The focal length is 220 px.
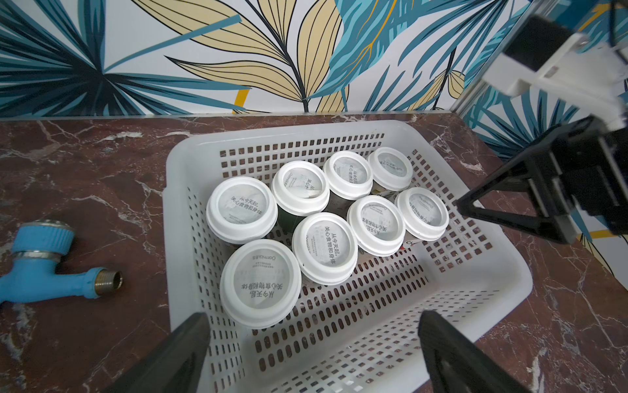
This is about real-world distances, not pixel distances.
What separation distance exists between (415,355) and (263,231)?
6.57 inches

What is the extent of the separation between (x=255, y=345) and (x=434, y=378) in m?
0.199

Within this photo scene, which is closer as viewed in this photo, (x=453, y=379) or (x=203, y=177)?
(x=453, y=379)

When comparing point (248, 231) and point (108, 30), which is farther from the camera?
point (108, 30)

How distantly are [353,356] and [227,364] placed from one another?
0.386 feet

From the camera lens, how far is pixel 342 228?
9.65 inches

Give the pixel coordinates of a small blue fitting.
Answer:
(38,261)

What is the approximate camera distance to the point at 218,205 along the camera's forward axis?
0.737 ft

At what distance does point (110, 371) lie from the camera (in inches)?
7.85

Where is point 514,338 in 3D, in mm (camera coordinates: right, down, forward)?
(291, 193, 316)

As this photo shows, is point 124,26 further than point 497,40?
No

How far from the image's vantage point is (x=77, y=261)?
0.782ft

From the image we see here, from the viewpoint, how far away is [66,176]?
28.6 centimetres

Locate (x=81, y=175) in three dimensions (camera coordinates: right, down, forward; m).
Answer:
(-0.308, -0.025, 0.292)

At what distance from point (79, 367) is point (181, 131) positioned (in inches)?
11.92

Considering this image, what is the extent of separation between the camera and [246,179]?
0.244 m

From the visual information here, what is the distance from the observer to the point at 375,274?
1.032 ft

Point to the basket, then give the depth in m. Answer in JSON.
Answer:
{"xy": [509, 271], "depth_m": 0.254}

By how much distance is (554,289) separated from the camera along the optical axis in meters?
0.386
